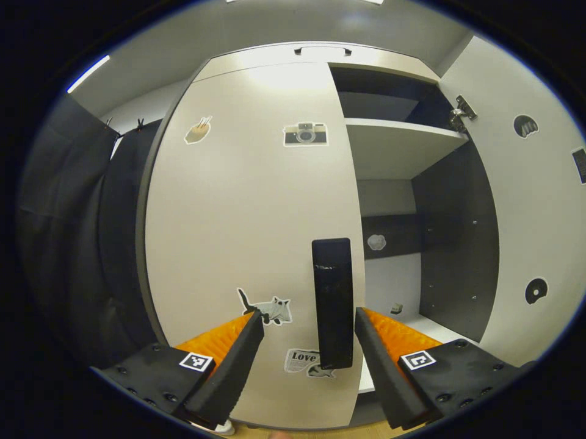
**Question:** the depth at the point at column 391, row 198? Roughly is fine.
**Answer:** Approx. 50 cm

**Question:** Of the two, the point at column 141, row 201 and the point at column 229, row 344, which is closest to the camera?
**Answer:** The point at column 229, row 344

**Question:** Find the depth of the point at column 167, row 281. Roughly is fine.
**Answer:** Approx. 19 cm

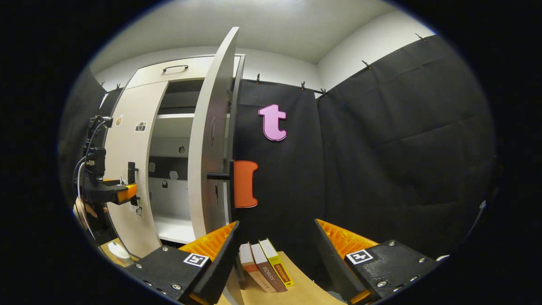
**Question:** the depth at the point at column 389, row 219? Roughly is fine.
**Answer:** Approx. 54 cm

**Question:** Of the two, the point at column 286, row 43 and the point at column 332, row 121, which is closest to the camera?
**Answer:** The point at column 332, row 121

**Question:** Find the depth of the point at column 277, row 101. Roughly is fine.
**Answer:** Approx. 115 cm

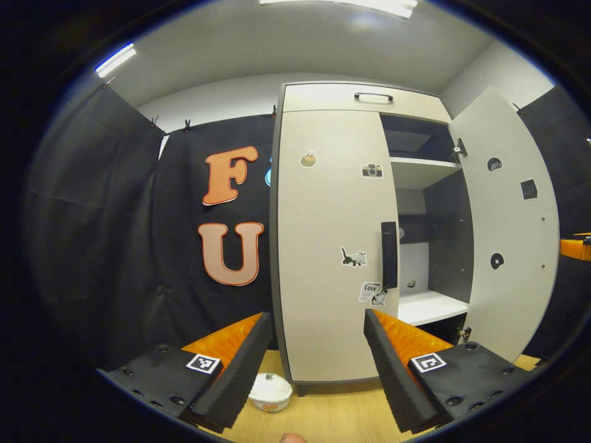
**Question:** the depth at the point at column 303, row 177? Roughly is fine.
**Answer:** Approx. 42 cm

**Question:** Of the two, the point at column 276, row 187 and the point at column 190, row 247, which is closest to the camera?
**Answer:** The point at column 276, row 187

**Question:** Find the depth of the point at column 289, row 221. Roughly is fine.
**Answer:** Approx. 41 cm

